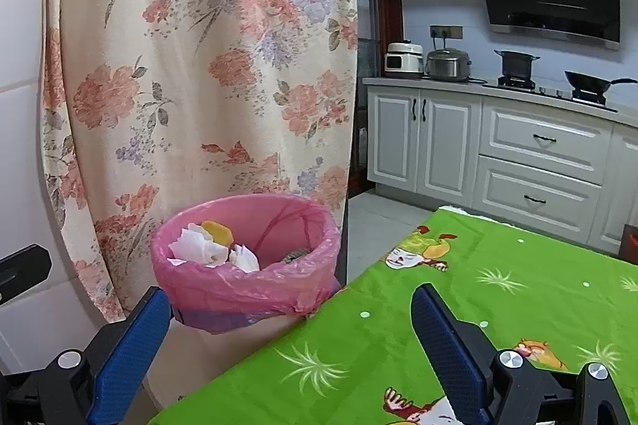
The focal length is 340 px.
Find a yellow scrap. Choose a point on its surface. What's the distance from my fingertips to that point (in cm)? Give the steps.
Where the fingertips would meet: pixel (294, 295), depth: about 12.9 cm
Yellow scrap: pixel (217, 230), depth: about 49.6 cm
Forward = object depth - fingertip depth = 49.6 - 12.9 = 36.7 cm
Right of the fingertips: about -11.2 cm
Down from the fingertips: about 0.5 cm
Distance = sqrt(forward^2 + right^2 + down^2) = sqrt(36.7^2 + (-11.2)^2 + 0.5^2) = 38.4 cm
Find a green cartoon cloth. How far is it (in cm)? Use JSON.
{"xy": [536, 332], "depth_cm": 29.0}
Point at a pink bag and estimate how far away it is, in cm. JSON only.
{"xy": [244, 284], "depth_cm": 30.9}
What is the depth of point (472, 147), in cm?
163.7
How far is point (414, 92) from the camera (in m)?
1.799
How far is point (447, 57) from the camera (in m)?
1.768
